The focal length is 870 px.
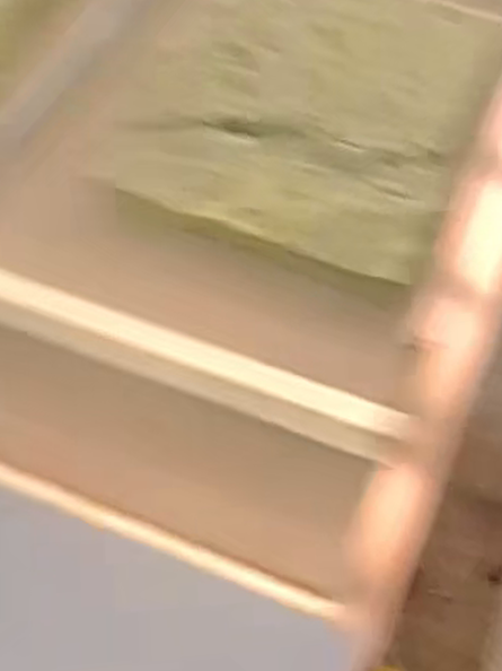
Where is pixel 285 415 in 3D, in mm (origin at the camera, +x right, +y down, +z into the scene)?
(28, 63, 695)

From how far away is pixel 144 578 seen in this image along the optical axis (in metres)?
0.671

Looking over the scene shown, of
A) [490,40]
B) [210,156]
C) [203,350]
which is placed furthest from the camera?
[490,40]

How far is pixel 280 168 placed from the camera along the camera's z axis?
0.853 meters

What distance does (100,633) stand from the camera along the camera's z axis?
2.152 ft

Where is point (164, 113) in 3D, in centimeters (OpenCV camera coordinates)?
(-9.1, -23.2, 91.4)

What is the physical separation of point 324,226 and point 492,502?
11.75 inches

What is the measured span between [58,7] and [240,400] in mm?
644

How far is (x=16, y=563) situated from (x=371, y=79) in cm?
62.2

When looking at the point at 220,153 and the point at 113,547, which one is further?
the point at 220,153

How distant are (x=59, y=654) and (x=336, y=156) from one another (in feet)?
1.683

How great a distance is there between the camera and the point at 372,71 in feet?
3.148

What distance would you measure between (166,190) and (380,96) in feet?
0.864

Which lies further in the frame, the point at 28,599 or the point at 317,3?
the point at 317,3

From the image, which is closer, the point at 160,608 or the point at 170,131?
the point at 160,608

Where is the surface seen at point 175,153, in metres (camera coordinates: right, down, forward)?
(-0.075, -0.182, 0.871)

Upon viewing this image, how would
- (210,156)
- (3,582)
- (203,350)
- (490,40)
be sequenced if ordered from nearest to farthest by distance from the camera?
(3,582) → (203,350) → (210,156) → (490,40)

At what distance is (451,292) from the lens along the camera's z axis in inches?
28.69

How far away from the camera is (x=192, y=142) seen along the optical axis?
2.879 ft

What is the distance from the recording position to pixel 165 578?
0.674m

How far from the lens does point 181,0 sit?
1064 mm

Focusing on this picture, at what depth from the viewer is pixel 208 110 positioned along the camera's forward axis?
36.22 inches

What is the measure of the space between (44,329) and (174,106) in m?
0.305
